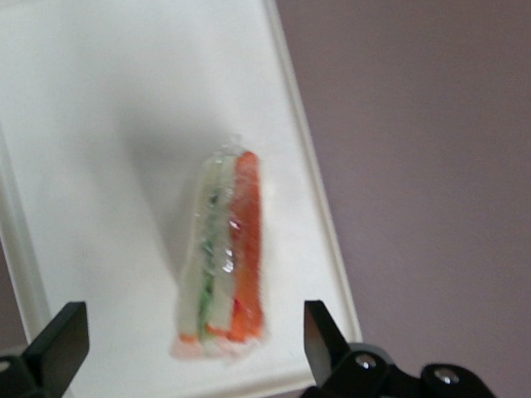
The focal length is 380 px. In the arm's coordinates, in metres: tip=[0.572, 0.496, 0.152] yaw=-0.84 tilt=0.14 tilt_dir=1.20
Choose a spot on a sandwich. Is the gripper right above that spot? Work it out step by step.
Sandwich: pixel (221, 254)
Spot straight below the gripper: (216, 259)
Offset right in the picture ≈ 0.002 m
Offset up in the picture ≈ 0.002 m
Picture right, in the arm's axes = (cos(yaw), sin(yaw)) = (cos(-0.84), sin(-0.84)) = (0.667, -0.745)
Picture up, in the arm's axes = (-sin(yaw), cos(yaw)) = (0.745, 0.667)
Move = offset right · picture right + offset up · picture up = 0.002 · (0.667, -0.745) + 0.002 · (0.745, 0.667) = (0.003, 0.000) m
Target = tip + move = (0.572, 0.496) + (0.003, 0.000) = (0.575, 0.496) m
Length of the move = √(0.003² + 0.000²) = 0.003 m
Lined up (within 0.02 m)? 0.003 < 0.02, so yes
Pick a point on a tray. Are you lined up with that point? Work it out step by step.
Tray: pixel (83, 88)
Spot straight below the gripper: (216, 259)
Offset right in the picture ≈ -0.116 m
Offset up in the picture ≈ 0.128 m
Picture right, in the arm's axes = (cos(yaw), sin(yaw)) = (cos(-0.84), sin(-0.84)) = (0.667, -0.745)
Picture up, in the arm's axes = (-sin(yaw), cos(yaw)) = (0.745, 0.667)
Move = offset right · picture right + offset up · picture up = -0.116 · (0.667, -0.745) + 0.128 · (0.745, 0.667) = (0.018, 0.172) m
Target = tip + move = (0.572, 0.496) + (0.018, 0.172) = (0.590, 0.668) m
Length of the move = √(0.018² + 0.172²) = 0.173 m
Lined up (within 0.02 m)? 0.173 ≥ 0.02, so no
